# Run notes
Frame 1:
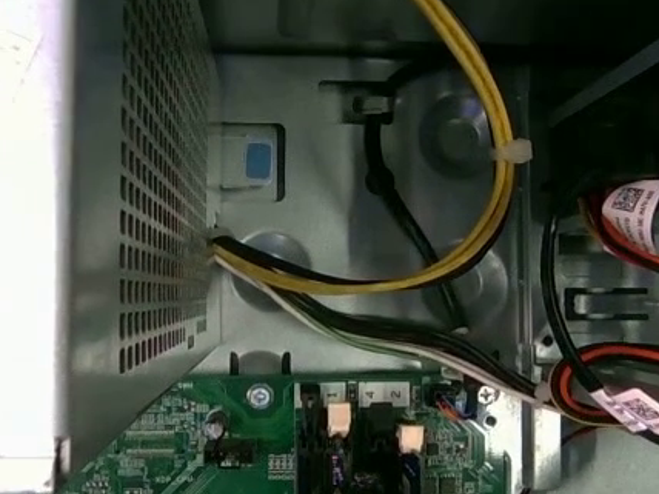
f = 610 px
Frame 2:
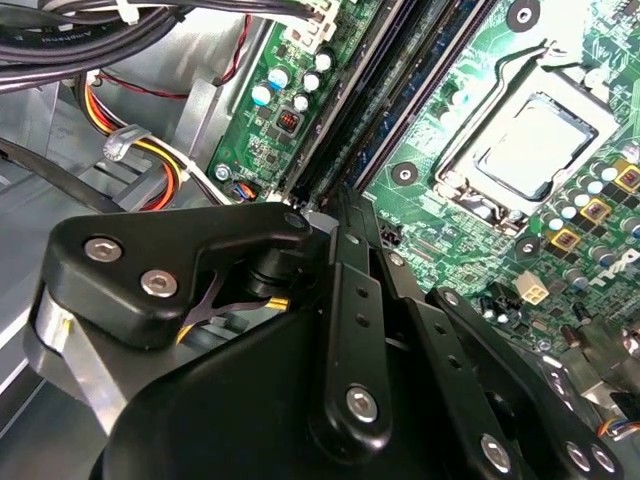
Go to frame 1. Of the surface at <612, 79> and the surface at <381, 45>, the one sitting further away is the surface at <381, 45>.
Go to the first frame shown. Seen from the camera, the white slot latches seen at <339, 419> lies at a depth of 18.9 centimetres.
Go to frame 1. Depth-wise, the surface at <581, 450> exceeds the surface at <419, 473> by 3.8 centimetres.
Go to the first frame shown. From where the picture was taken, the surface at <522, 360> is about 20.7 centimetres away.
